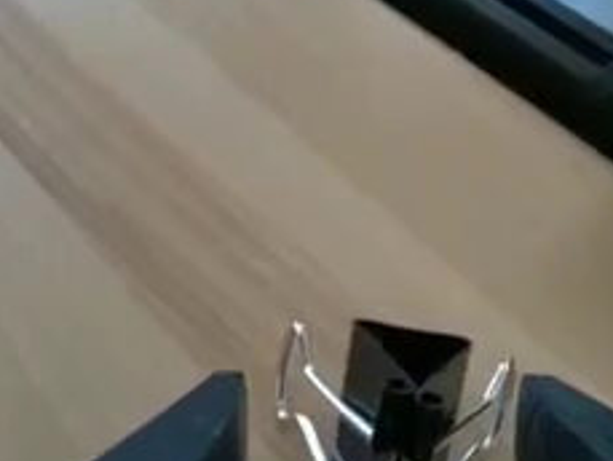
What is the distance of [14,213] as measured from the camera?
0.157 meters

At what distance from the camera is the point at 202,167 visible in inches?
6.61

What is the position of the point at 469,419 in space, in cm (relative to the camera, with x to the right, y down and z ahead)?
(2.4, 2.8, 12.9)

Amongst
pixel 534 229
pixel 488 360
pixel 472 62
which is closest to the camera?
pixel 488 360

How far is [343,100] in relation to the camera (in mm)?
183

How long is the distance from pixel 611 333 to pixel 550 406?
60 millimetres

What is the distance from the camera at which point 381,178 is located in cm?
16.9

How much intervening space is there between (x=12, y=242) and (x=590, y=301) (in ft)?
0.336

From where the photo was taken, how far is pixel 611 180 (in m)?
0.173

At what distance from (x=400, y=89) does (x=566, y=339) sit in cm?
6.8

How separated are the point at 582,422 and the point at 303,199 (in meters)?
0.085

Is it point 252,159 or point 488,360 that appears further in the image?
point 252,159

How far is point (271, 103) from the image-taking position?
0.181 m

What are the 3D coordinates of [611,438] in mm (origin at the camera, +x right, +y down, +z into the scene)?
(30, 20, 84)

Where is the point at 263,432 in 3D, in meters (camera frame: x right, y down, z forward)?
(-0.007, 0.031, 0.131)

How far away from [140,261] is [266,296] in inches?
0.91

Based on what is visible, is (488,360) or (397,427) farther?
(488,360)

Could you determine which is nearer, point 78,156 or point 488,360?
point 488,360

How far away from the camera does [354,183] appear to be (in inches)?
6.61

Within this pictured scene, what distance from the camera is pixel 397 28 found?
0.202 m

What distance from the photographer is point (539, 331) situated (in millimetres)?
147

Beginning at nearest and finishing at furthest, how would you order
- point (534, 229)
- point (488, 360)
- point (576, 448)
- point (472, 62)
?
1. point (576, 448)
2. point (488, 360)
3. point (534, 229)
4. point (472, 62)

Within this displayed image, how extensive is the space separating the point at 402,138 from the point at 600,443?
4.04 inches
